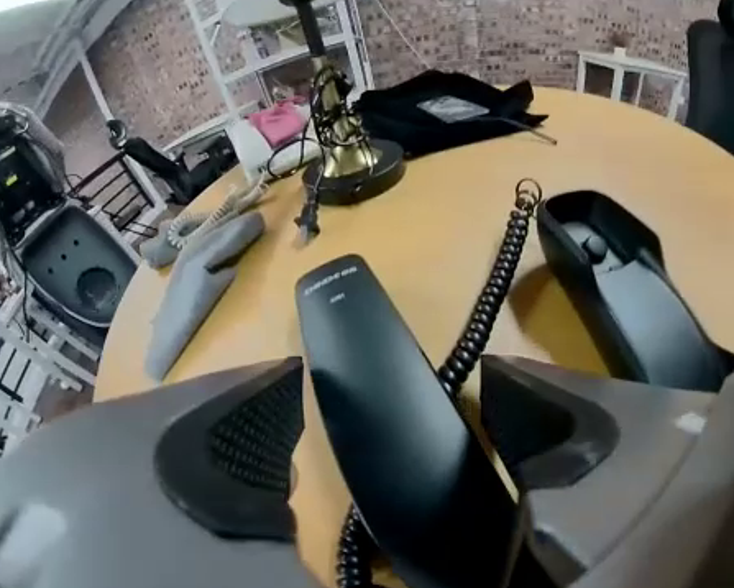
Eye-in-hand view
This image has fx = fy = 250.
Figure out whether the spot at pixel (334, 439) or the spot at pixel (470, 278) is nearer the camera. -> the spot at pixel (334, 439)
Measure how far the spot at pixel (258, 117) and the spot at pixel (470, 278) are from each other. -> around 44.4 centimeters
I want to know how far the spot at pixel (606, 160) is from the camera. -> around 19.1 centimeters
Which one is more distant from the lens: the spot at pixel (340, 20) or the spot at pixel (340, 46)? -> the spot at pixel (340, 46)
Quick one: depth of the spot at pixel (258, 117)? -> around 35.1 centimeters
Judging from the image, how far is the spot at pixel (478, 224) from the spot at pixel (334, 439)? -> around 18.1 centimeters
